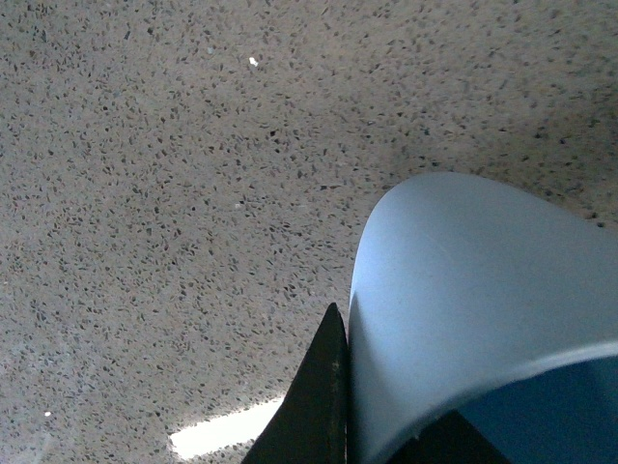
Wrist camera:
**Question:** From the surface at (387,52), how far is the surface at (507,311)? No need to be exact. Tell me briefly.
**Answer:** Measured in 3D, the distance from the surface at (387,52) to the surface at (507,311) is 0.13 m.

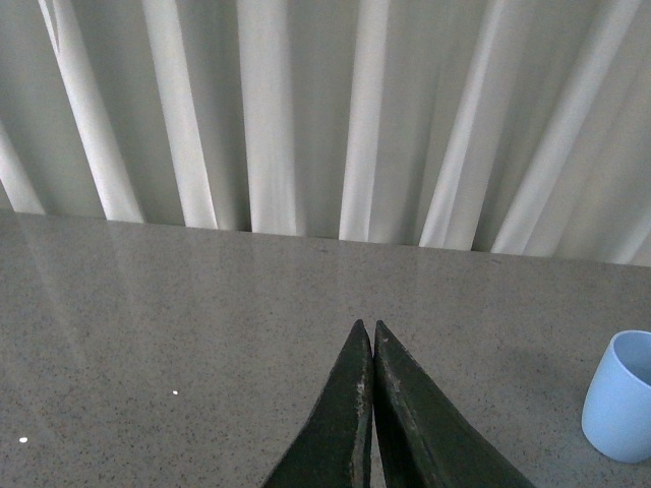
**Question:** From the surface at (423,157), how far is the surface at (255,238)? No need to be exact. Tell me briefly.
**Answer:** Measured in 3D, the distance from the surface at (423,157) to the surface at (255,238) is 0.30 m.

